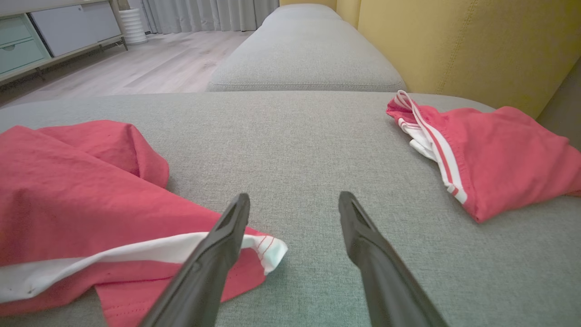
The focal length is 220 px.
What is the distance between the camera and the garment at column 68, row 191 (m)? Digits only.
Answer:
0.146
What distance separates the surface at column 424, row 168 from the garment at column 68, row 191 (m)? Digits only.
Answer:
0.308
Which is closer: the surface at column 277, row 133, the surface at column 424, row 168?
Answer:
surface at column 424, row 168
